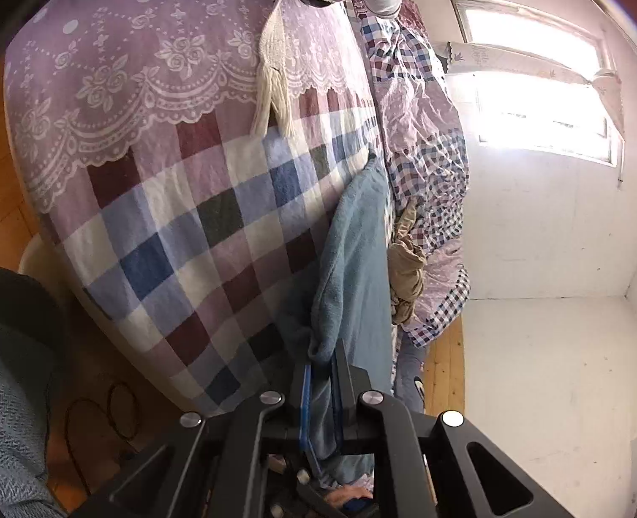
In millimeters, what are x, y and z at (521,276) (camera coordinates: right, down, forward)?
(1508, 93, 1498)

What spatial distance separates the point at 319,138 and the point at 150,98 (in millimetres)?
140

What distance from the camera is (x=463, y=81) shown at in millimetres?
996

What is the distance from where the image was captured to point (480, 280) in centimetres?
165.2

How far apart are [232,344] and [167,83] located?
0.164 metres

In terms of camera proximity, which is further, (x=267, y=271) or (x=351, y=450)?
(x=267, y=271)

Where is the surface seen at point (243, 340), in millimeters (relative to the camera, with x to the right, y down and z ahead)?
(-53, 57, 172)

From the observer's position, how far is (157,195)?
0.104 m

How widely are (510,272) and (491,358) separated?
656 mm

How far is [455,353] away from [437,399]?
34.3 centimetres

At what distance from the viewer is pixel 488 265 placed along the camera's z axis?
5.118 feet

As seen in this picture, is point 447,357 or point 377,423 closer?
point 377,423

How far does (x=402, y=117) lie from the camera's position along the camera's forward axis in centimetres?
66.2

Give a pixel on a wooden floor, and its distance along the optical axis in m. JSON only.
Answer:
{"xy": [443, 367], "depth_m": 1.316}

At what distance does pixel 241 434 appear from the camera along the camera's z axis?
61mm

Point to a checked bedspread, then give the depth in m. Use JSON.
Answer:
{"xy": [188, 223], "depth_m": 0.123}

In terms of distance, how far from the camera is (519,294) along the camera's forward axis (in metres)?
1.576

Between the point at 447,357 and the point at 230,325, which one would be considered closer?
the point at 230,325

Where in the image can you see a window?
(542, 97)

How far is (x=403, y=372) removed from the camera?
42.16 inches
